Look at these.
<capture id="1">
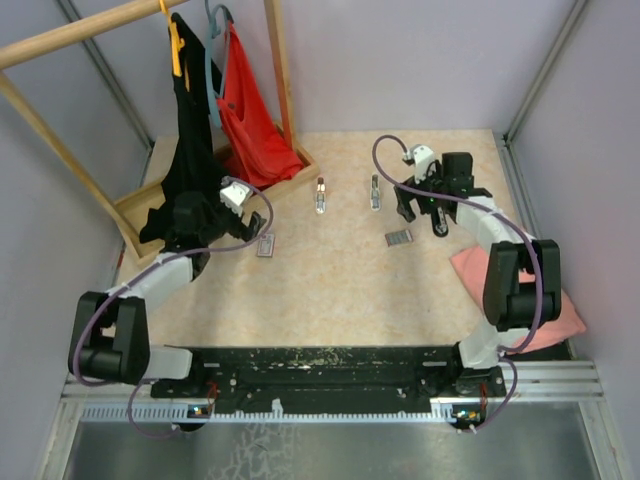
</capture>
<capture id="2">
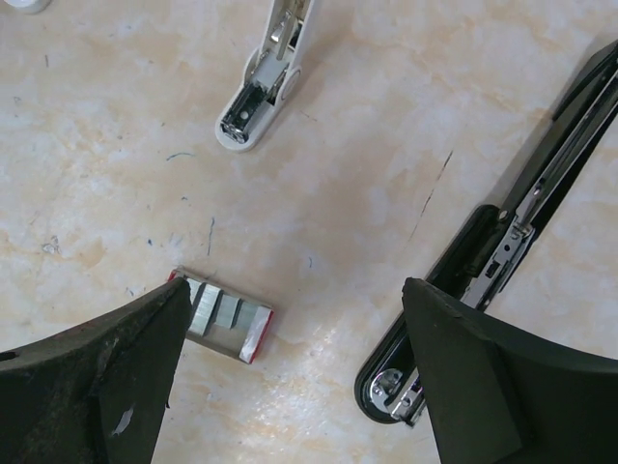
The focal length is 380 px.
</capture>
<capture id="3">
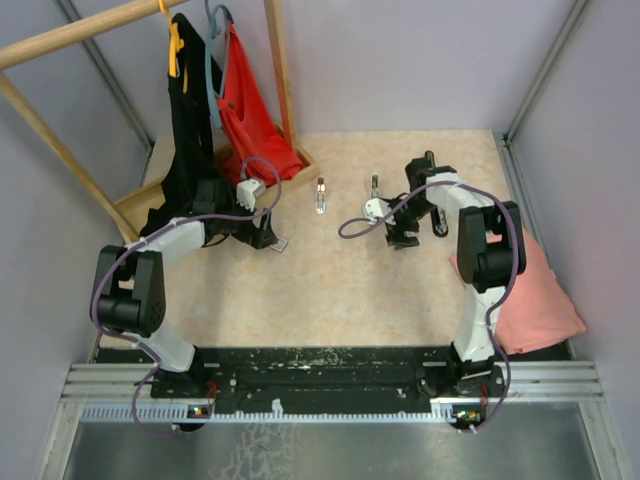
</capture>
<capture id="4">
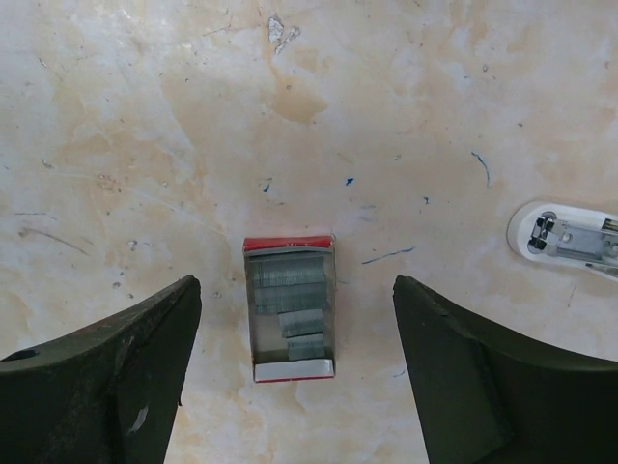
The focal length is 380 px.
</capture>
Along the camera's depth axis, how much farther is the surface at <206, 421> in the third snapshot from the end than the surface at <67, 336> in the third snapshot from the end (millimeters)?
Approximately 155 mm.
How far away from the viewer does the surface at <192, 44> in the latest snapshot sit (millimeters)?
It's 136 mm away.
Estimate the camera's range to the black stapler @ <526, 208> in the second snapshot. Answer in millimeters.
Roughly 227 mm.
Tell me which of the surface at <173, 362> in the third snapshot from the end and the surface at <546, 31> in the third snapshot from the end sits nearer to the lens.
It looks like the surface at <173, 362> in the third snapshot from the end is nearer.
